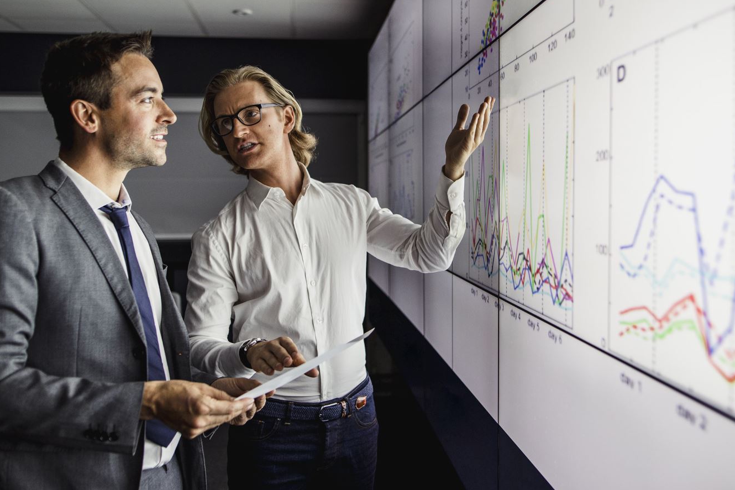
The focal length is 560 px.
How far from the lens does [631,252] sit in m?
0.81

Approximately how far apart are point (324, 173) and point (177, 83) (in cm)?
140

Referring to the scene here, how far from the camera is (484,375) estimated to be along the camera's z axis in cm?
152

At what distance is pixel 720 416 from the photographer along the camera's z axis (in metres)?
0.64

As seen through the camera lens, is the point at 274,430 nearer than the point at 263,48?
Yes

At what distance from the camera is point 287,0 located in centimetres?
368

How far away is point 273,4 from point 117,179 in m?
2.89

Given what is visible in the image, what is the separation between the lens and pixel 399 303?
2.88 m

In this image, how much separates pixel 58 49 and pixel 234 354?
2.51 ft

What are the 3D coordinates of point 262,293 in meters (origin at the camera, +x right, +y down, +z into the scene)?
(-0.26, 0.12, 1.44)

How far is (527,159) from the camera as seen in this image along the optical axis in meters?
1.20

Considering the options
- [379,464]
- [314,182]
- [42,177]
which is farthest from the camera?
[379,464]

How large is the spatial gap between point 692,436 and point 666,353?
105 millimetres

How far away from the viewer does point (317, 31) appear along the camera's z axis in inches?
174

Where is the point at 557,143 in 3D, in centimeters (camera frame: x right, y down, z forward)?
(37, -19, 105)

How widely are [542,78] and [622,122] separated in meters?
0.32

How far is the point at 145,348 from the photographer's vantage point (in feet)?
3.66

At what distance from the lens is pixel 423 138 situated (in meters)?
2.19

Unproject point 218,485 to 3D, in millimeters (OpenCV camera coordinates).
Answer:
(-757, 1227, 2998)

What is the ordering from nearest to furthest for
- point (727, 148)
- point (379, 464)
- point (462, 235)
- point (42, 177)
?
point (727, 148), point (42, 177), point (462, 235), point (379, 464)

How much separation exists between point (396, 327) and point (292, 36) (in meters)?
2.79

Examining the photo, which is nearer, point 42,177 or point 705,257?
point 705,257

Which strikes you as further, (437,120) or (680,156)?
(437,120)
